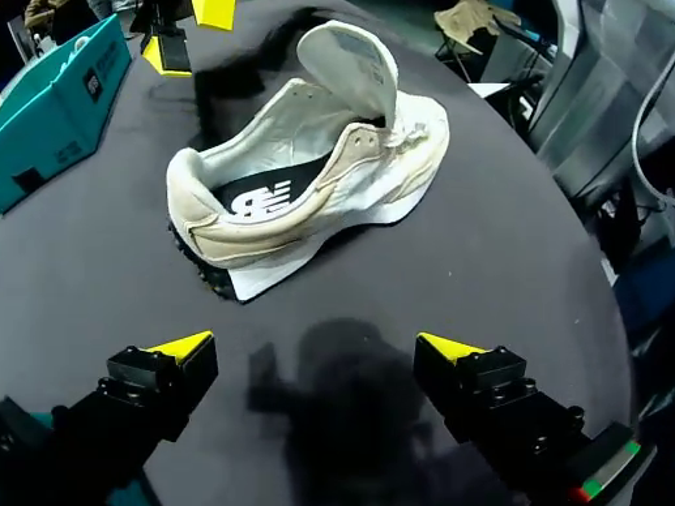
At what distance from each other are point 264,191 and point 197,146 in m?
0.16

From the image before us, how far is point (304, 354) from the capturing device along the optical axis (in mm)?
206

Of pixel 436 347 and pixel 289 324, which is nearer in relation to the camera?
pixel 436 347

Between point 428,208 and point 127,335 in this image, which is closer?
point 127,335

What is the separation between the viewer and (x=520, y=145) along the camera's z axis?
330 mm

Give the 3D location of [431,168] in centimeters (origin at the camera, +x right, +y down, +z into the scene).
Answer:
(8.8, -7.8, 24.0)

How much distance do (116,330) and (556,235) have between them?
0.50 m

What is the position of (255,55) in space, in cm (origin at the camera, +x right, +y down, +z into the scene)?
(-14.2, -34.6, 37.8)

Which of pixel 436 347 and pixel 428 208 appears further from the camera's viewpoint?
pixel 428 208

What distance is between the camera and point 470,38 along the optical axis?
1444 mm

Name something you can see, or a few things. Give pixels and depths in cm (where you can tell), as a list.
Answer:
- dark insole [266, 196]: 20.4 cm
- shoe [312, 176]

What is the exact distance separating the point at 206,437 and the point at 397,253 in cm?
23.2

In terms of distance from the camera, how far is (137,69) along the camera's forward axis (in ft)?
1.22

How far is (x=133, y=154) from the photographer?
10.83 inches

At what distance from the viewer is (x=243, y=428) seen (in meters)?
0.18

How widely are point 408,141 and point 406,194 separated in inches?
1.86

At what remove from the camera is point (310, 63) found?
0.15 m

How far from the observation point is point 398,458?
175mm
